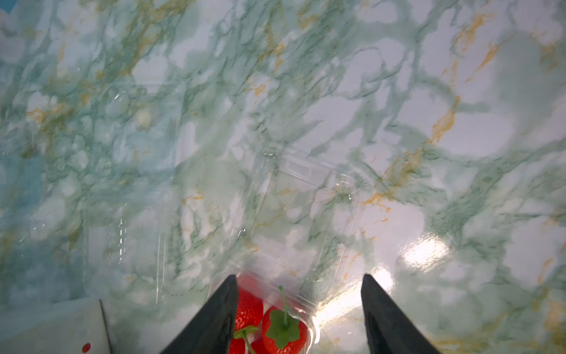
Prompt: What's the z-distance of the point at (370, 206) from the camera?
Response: 17.0 centimetres

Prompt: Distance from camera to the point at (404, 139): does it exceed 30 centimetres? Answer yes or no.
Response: no

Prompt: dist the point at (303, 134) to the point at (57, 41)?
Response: 33.2 centimetres

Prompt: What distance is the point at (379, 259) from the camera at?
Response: 16.9 centimetres

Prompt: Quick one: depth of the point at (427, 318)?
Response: 16.1 centimetres

